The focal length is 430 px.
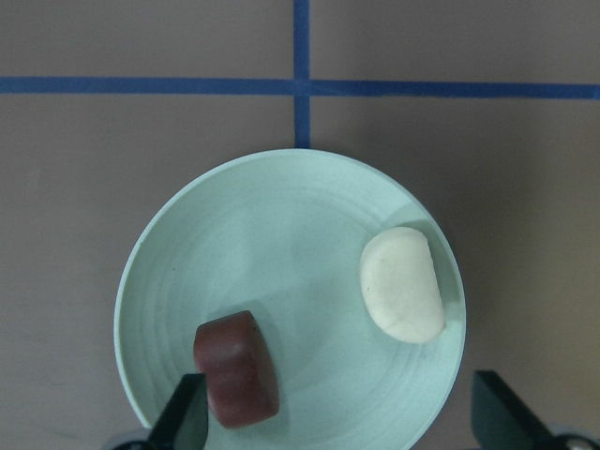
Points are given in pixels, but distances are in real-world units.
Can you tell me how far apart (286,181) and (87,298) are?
13.8 centimetres

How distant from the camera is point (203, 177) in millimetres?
237

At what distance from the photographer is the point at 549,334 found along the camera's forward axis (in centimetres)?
28.6

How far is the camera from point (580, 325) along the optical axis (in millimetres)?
288

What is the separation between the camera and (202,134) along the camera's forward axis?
262 millimetres

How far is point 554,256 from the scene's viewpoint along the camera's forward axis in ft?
0.933

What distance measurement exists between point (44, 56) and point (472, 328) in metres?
0.310

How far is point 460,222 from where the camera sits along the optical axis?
278 millimetres

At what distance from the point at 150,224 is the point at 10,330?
0.368 ft

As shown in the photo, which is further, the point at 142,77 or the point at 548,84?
the point at 548,84

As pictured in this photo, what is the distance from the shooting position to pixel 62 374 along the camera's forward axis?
26.0cm

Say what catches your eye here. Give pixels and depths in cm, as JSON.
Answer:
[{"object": "dark reddish-brown bun", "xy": [236, 368], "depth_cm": 23.0}, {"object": "pale green plate", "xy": [282, 254], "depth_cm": 26.7}, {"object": "cream-white bun", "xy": [403, 284], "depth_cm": 23.6}]

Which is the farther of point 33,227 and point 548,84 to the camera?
point 548,84

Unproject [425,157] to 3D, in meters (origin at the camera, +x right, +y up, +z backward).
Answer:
(0.077, 0.043, -0.274)

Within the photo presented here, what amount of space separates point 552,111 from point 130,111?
10.44 inches

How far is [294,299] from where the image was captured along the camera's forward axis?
0.269 metres

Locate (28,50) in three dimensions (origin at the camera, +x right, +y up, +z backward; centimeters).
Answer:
(-16.0, 10.1, -25.1)

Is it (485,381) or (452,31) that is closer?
(485,381)
